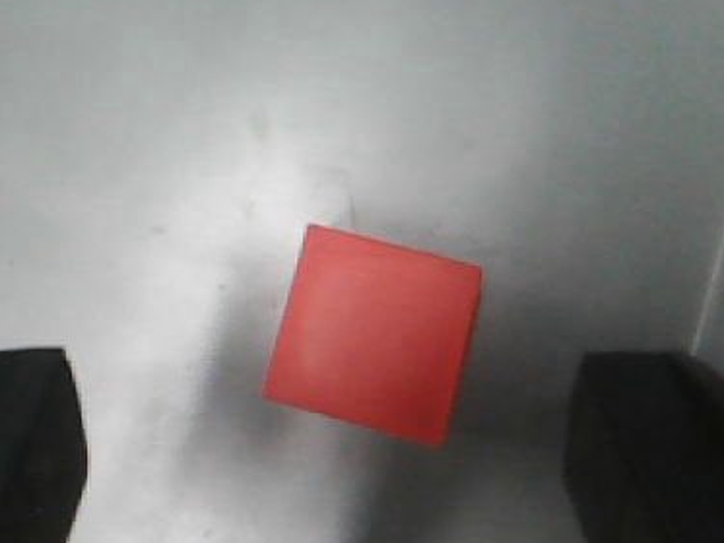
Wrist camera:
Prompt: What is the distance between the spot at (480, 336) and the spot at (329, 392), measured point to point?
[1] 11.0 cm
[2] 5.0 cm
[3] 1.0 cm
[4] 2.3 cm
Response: 2

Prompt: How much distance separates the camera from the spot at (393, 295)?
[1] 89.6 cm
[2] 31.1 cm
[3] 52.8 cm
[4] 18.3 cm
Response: 4

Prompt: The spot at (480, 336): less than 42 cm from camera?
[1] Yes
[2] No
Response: 1

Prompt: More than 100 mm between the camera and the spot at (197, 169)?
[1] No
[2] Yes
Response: 2

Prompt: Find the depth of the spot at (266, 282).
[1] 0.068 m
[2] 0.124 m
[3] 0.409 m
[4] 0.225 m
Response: 4

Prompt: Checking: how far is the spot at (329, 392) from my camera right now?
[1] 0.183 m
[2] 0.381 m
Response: 1

